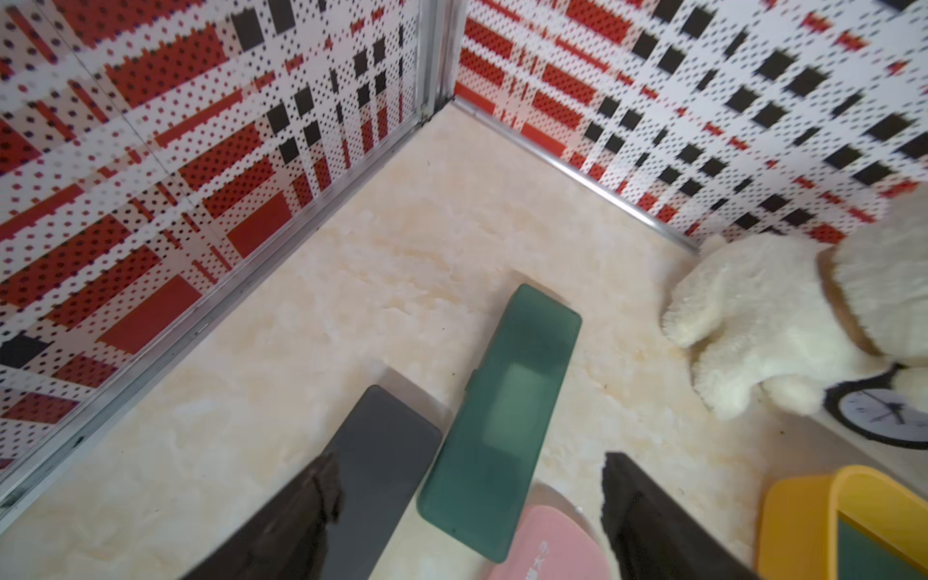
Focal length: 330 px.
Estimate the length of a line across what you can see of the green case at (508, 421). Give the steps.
Physical span: about 7.0 cm
Edges: (463, 402), (543, 437)
Span in the image = sqrt((543 - 463)^2 + (437 - 402)^2) = 87 px
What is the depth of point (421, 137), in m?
0.399
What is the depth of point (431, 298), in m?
0.313
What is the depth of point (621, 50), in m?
0.348
